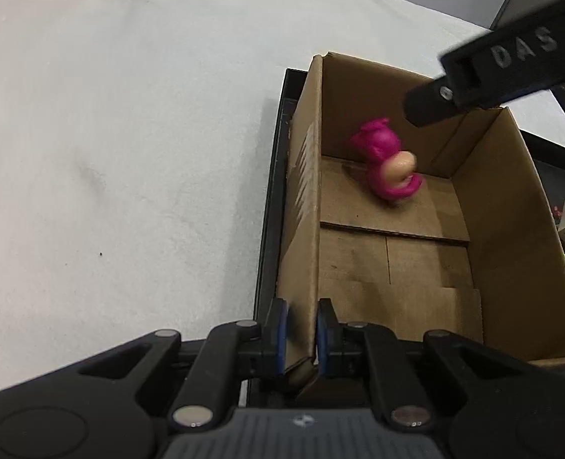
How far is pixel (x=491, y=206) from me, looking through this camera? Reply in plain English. Close to 25.3 centimeters.
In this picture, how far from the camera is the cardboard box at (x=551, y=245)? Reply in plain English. 18.5 centimeters.
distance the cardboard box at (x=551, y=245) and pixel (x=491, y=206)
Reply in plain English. Straight line: 7.3 centimeters.
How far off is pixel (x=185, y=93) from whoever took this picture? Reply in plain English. Around 33.9 centimeters.
